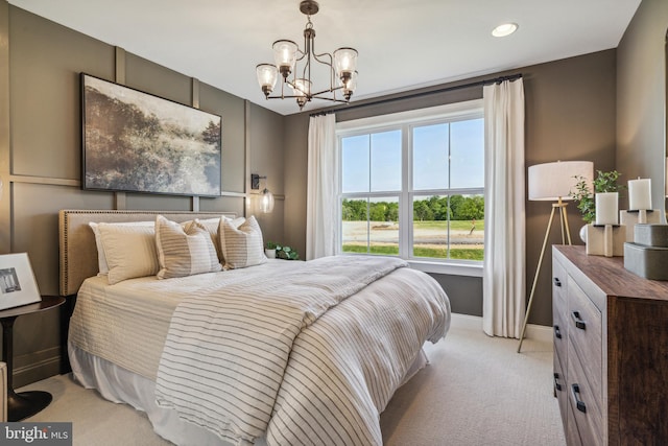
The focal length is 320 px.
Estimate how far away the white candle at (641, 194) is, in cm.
152.2
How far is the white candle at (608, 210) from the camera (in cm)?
164.6
